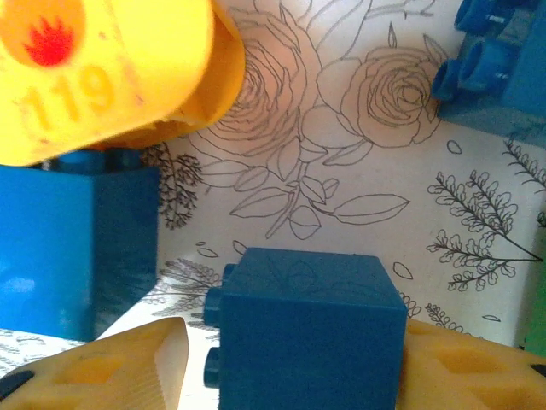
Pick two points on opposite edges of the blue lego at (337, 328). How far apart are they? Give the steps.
Physical size ≈ 3.8 cm
Endpoints: (219, 328), (404, 328)
Size in pixels = 404 - 219 = 185 px
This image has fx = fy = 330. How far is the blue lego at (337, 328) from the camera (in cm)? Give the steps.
Distance = focal length * physical size / size in pixels = 330 * 3.8 / 185 = 6.8 cm
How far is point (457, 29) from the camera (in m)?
0.077
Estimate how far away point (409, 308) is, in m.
0.098
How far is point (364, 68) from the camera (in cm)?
8.8
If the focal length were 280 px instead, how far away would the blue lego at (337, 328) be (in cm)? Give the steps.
Distance = focal length * physical size / size in pixels = 280 * 3.8 / 185 = 5.8 cm
